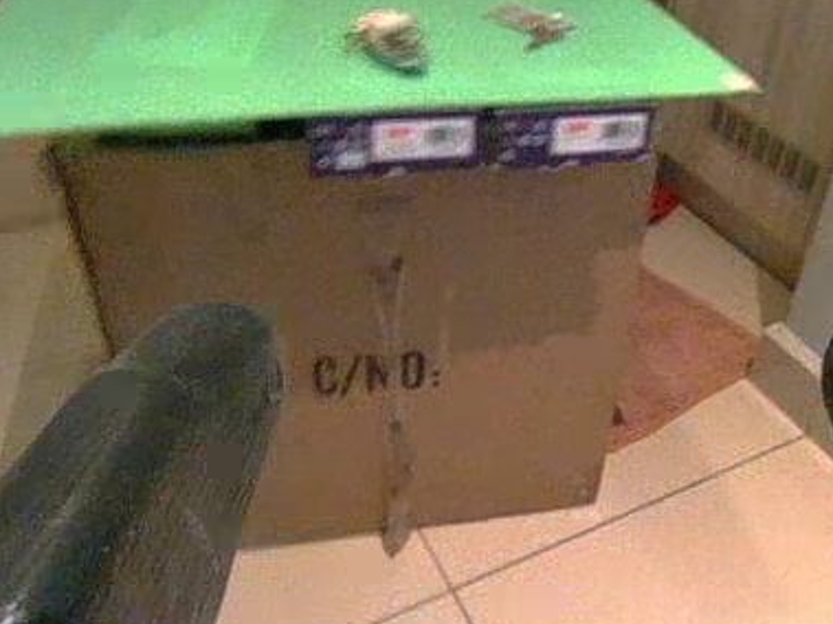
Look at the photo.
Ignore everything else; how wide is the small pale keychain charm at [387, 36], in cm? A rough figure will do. 6 cm.
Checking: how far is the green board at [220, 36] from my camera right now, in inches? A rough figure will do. 29 in.
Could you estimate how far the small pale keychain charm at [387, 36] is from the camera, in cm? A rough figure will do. 71 cm.
